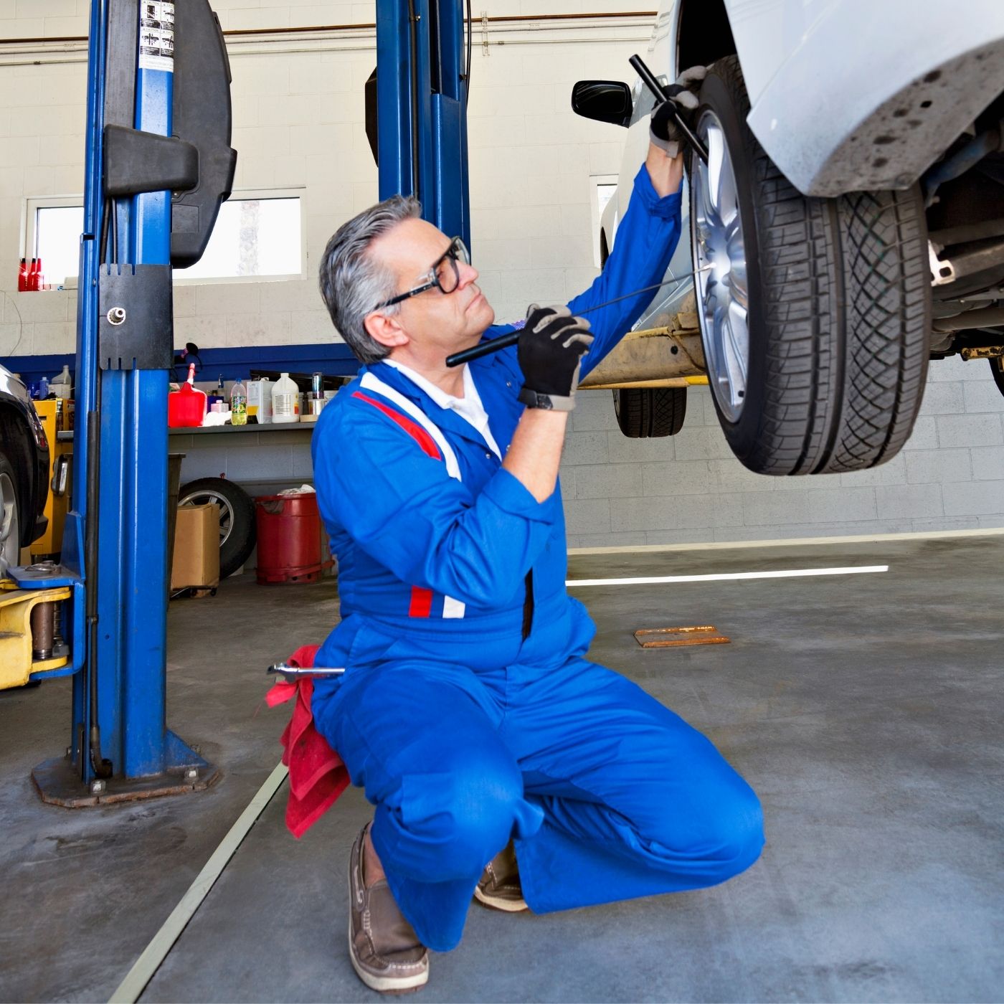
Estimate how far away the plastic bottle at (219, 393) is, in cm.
544.5
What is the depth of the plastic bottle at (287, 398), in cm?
496.5
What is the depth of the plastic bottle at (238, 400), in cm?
496.5
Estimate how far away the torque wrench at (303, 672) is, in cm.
117.5
